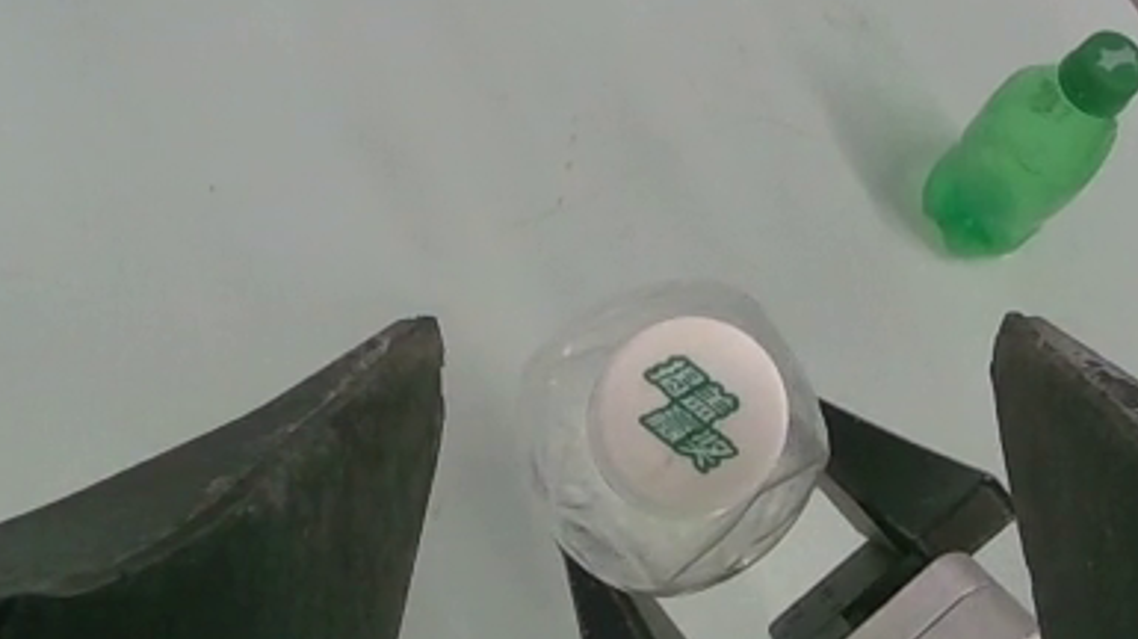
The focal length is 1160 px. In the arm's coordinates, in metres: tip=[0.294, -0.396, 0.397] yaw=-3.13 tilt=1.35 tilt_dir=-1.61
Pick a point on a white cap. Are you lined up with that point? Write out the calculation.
White cap: pixel (693, 397)
Going straight down, the gripper lands at: (688, 403)
Gap right in the picture ≈ 0.000 m
Gap up in the picture ≈ 0.001 m
Picture right, in the arm's axes = (cos(yaw), sin(yaw)) = (cos(-3.13), sin(-3.13)) = (-1.000, -0.012)
Picture up, in the arm's axes = (-sin(yaw), cos(yaw)) = (0.012, -1.000)
Move = gap right · picture right + gap up · picture up = 0.000 · (-1.000, -0.012) + 0.001 · (0.012, -1.000) = (0.000, -0.001) m
Goal = tip + move = (0.294, -0.396) + (0.000, -0.001) = (0.294, -0.397) m
Distance to move = √(0.000² + (-0.001)²) = 0.001 m
Lined up (within 0.02 m)? 0.001 < 0.02, so yes
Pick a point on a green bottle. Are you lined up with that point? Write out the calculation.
Green bottle: pixel (1038, 140)
Going straight down, the gripper lands at: (688, 403)
Gap right in the picture ≈ 0.195 m
Gap up in the picture ≈ 0.206 m
Picture right, in the arm's axes = (cos(yaw), sin(yaw)) = (cos(-3.13), sin(-3.13)) = (-1.000, -0.012)
Picture up, in the arm's axes = (-sin(yaw), cos(yaw)) = (0.012, -1.000)
Move = gap right · picture right + gap up · picture up = 0.195 · (-1.000, -0.012) + 0.206 · (0.012, -1.000) = (-0.193, -0.208) m
Goal = tip + move = (0.294, -0.396) + (-0.193, -0.208) = (0.101, -0.604) m
Distance to move = √((-0.193)² + (-0.208)²) = 0.284 m
Lined up (within 0.02 m)? 0.284 ≥ 0.02, so no
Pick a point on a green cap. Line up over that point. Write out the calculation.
Green cap: pixel (1106, 72)
Going straight down, the gripper lands at: (688, 403)
Gap right in the picture ≈ 0.199 m
Gap up in the picture ≈ 0.206 m
Picture right, in the arm's axes = (cos(yaw), sin(yaw)) = (cos(-3.13), sin(-3.13)) = (-1.000, -0.012)
Picture up, in the arm's axes = (-sin(yaw), cos(yaw)) = (0.012, -1.000)
Move = gap right · picture right + gap up · picture up = 0.199 · (-1.000, -0.012) + 0.206 · (0.012, -1.000) = (-0.197, -0.208) m
Goal = tip + move = (0.294, -0.396) + (-0.197, -0.208) = (0.097, -0.604) m
Distance to move = √((-0.197)² + (-0.208)²) = 0.286 m
Lined up before moving (within 0.02 m)? 0.286 ≥ 0.02, so no
